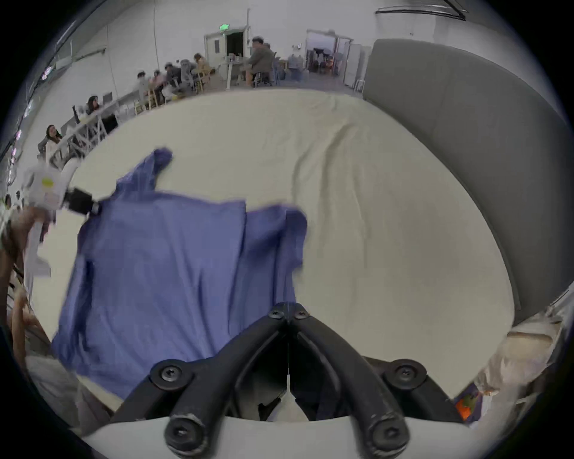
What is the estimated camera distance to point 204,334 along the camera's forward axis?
153 mm

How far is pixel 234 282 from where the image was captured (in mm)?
188

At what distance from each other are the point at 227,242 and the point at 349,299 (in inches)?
6.69

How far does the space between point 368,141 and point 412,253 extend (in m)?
0.366

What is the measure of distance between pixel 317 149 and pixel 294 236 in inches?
9.96

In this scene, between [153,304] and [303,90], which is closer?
[153,304]

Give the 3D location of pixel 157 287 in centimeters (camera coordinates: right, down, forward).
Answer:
(-17.5, 7.8, 17.7)

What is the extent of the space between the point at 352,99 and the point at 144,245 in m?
1.227

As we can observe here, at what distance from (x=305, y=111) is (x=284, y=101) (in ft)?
0.624

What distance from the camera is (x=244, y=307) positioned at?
0.580 feet

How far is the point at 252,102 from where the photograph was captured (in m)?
0.621

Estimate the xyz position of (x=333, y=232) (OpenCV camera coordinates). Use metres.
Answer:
(0.067, 0.005, 0.239)

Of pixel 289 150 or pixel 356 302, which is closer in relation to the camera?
pixel 356 302

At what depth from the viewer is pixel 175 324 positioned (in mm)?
156

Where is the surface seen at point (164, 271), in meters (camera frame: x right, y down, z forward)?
(-0.168, 0.058, 0.191)

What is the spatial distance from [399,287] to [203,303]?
0.842 ft

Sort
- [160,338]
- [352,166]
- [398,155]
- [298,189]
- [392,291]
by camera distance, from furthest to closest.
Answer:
[398,155]
[352,166]
[298,189]
[392,291]
[160,338]

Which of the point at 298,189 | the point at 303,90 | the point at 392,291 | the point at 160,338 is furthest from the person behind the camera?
the point at 303,90

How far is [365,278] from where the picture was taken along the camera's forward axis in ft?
0.663

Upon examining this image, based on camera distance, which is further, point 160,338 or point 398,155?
point 398,155

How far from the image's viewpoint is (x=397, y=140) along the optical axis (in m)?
0.474

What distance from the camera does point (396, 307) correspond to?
0.584 feet

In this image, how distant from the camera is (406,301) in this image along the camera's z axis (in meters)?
0.181
